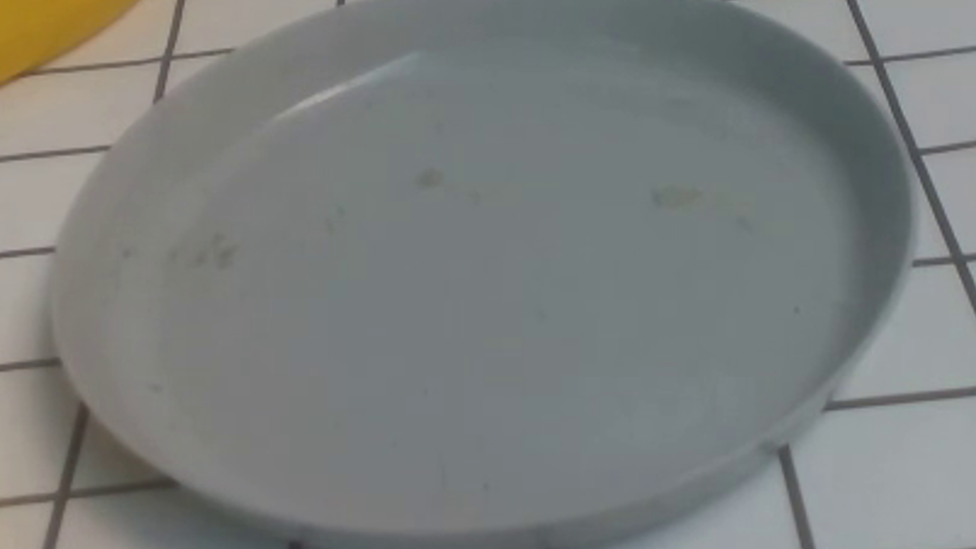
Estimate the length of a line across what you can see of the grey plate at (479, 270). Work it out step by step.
Physical span ≈ 18.2 cm
Edge pixels: (54, 322), (912, 215)
Span in pixels = √((912 − 54)² + (322 − 215)²) = 865 px
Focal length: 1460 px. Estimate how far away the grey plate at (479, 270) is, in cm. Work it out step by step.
Depth = focal length × physical span ÷ span in pixels = 1460 × 18.2 ÷ 865 = 30.7 cm
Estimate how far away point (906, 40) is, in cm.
38.7
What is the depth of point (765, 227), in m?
0.331
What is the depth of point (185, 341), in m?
0.318
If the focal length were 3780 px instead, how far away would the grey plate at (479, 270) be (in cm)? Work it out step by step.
Depth = focal length × physical span ÷ span in pixels = 3780 × 18.2 ÷ 865 = 79.5 cm
